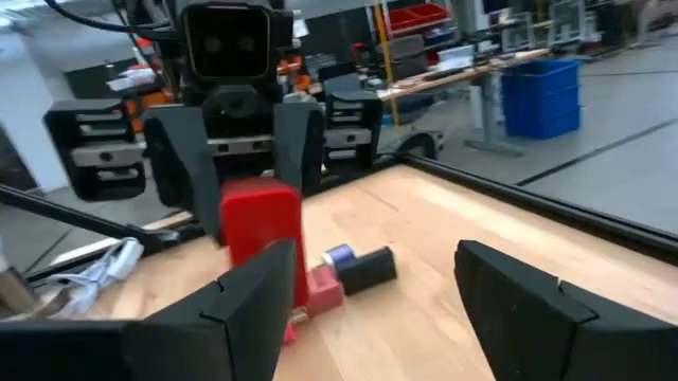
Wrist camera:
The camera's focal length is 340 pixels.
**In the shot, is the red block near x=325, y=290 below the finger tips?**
Yes.

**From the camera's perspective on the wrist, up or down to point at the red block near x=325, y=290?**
Down in the wrist-cam view.

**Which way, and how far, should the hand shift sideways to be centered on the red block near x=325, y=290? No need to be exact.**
Just about 26 mm to the left.

